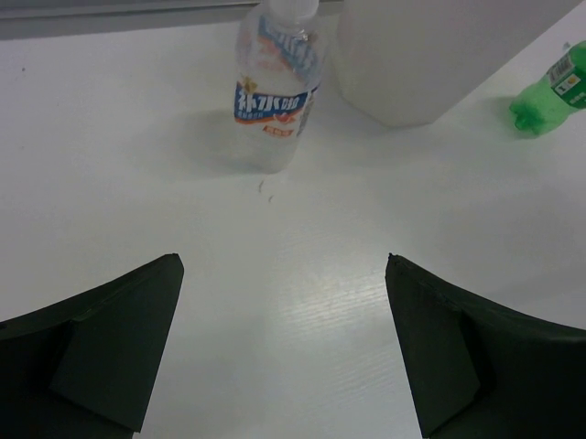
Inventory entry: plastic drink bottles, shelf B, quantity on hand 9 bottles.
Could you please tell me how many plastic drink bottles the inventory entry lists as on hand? The entry lists 9 bottles on hand.
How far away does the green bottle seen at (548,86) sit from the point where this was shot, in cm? 40.0 cm
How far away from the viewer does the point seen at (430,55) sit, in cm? 30.5 cm
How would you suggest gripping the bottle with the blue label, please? Grip it gently around the middle so the thin plastic isn't crushed and it doesn't tip over.
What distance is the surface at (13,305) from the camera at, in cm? 30.1 cm
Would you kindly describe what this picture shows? Two dark gripper fingers reach over a pale surface with a clear blue-labelled bottle, a large whitish object and a partly visible green bottle at the right edge.
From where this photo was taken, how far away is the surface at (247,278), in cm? 34.2 cm
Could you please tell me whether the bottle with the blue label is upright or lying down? Standing upright
